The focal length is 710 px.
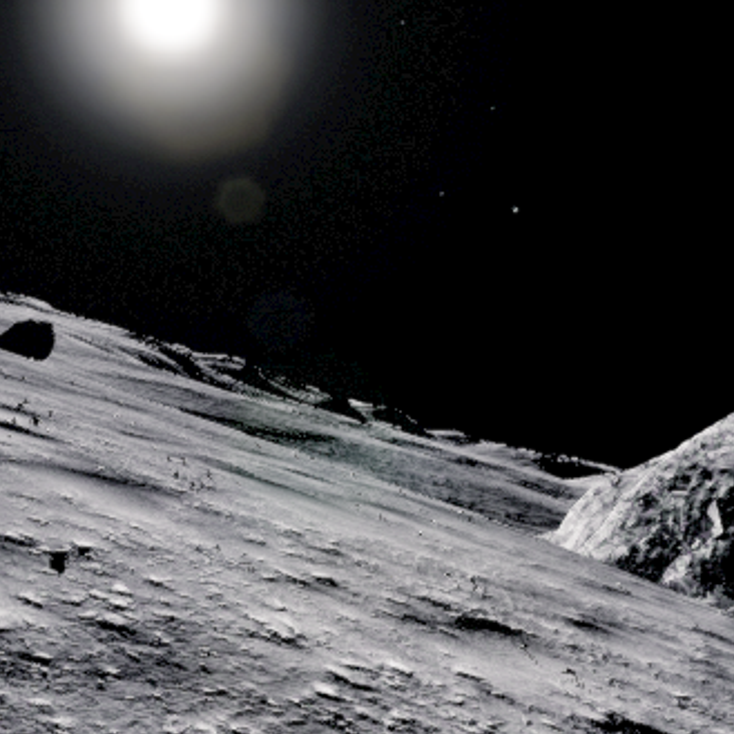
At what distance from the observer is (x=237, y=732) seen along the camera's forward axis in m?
1.81

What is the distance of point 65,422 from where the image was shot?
609cm

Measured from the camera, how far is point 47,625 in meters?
1.98

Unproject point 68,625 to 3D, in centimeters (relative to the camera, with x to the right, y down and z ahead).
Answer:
(-85, 71, 202)

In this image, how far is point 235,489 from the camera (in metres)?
5.56

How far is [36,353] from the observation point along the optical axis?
86.1 feet

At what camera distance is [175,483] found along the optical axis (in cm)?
492

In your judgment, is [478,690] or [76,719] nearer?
[76,719]

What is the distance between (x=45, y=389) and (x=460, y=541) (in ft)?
16.7

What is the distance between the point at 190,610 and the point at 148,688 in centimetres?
64

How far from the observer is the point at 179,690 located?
6.25 ft

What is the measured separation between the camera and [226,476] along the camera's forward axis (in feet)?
20.1

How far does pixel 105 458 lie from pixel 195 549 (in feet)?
6.28

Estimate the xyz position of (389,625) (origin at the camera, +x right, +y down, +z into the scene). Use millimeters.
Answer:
(54, 1053, 3252)

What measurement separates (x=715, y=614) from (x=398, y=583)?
675cm

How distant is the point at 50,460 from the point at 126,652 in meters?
2.51

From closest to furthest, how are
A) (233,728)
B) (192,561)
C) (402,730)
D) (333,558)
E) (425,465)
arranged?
(233,728)
(402,730)
(192,561)
(333,558)
(425,465)

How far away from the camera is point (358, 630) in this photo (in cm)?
301

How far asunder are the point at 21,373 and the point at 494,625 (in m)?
7.66

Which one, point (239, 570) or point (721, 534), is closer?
point (239, 570)

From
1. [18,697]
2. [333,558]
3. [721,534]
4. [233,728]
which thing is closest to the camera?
[18,697]

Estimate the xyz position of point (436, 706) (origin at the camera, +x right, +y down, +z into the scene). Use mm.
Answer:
(181, 1029, 2484)

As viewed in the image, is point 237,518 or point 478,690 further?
point 237,518
